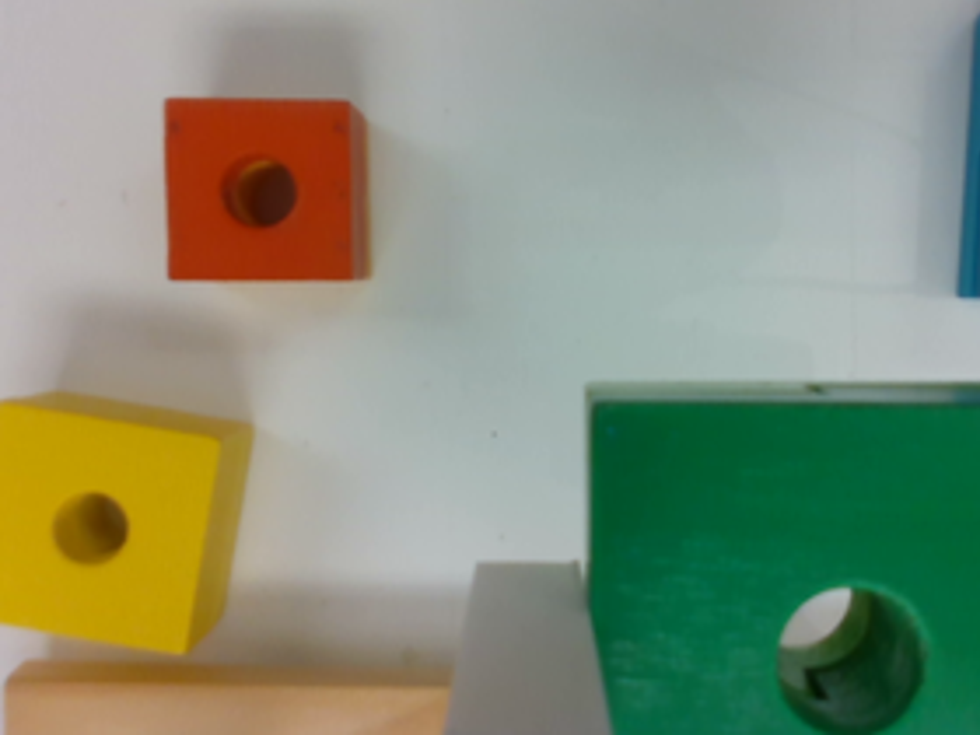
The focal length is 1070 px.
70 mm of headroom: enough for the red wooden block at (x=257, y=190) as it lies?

yes

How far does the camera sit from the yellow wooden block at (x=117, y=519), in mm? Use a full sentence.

The yellow wooden block at (x=117, y=519) lies at roughly 259 mm from the camera.

